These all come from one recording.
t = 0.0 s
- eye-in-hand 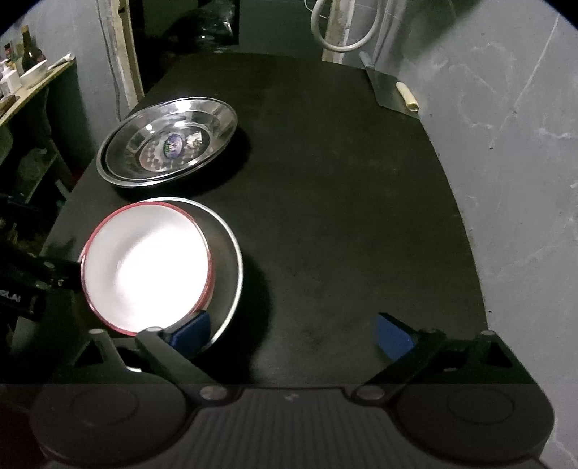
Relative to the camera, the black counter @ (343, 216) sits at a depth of 26.6 centimeters.
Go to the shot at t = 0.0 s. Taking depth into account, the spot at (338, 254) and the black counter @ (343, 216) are 4.6 centimeters apart.
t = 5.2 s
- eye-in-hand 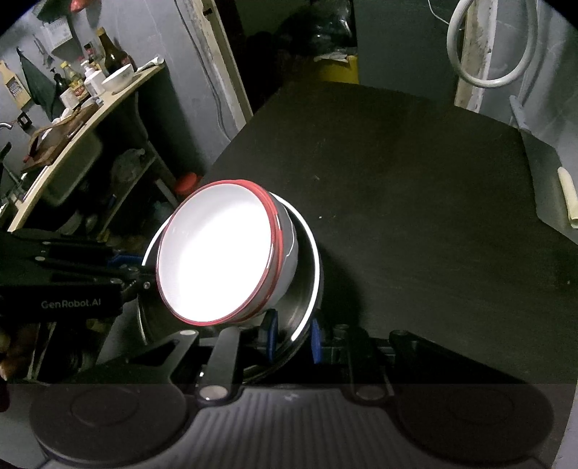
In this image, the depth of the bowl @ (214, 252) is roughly 14.5 centimeters.
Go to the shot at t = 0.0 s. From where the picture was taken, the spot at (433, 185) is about 31.2 centimeters away.
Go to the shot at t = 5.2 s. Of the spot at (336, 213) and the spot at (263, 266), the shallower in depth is the spot at (263, 266).
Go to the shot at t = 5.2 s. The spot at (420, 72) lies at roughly 76.7 centimeters from the camera.
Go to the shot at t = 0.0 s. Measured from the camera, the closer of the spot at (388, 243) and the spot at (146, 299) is the spot at (146, 299).
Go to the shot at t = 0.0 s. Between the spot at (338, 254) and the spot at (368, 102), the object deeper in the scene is the spot at (368, 102).
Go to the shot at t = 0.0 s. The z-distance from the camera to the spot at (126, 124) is 26.4 centimeters.
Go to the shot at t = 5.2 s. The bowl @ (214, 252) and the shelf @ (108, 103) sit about 88.3 centimeters from each other.
